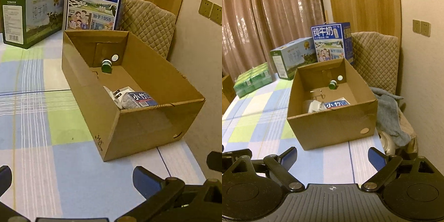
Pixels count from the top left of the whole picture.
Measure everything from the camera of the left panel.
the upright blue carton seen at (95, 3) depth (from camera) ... 65.3 centimetres.
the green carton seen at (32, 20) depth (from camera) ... 56.0 centimetres.
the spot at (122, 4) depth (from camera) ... 67.0 centimetres.
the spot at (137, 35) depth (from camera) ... 88.4 centimetres.
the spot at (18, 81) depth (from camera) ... 46.4 centimetres.
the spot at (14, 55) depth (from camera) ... 56.1 centimetres.
